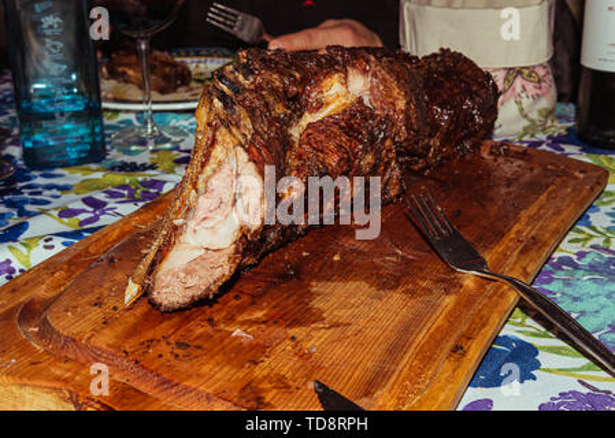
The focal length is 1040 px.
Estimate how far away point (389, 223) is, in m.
1.132
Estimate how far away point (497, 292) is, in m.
0.995
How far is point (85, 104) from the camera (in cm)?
127.1
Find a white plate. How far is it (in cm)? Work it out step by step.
Position in the image: (170, 100)
Endpoints: (103, 108), (232, 59)
Apparent span = sqrt((232 - 103)^2 + (108 - 59)^2) = 138 px
Actual span ≈ 20.0 cm
Distance = focal length * actual span / apparent span = 1040 * 20.0 / 138 = 150.7 cm
